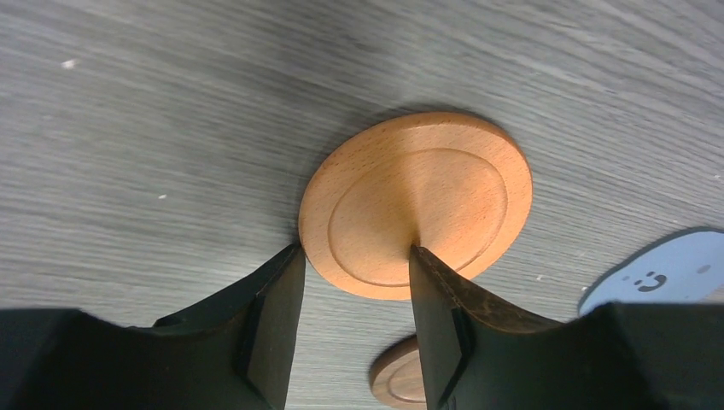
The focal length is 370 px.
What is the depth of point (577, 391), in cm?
3.9
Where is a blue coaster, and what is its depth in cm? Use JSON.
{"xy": [672, 273], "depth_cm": 20.1}
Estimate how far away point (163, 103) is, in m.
0.10
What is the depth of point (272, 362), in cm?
9.5
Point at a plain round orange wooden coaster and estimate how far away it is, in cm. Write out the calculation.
Pixel: (423, 184)
Opposite edges: (301, 241), (527, 167)
Apparent size = √((527 − 301)² + (241 − 167)²) = 238 px
Physical size ≈ 8.8 cm
Depth = focal length × physical size ÷ apparent size = 370 × 8.8 ÷ 238 = 13.7 cm
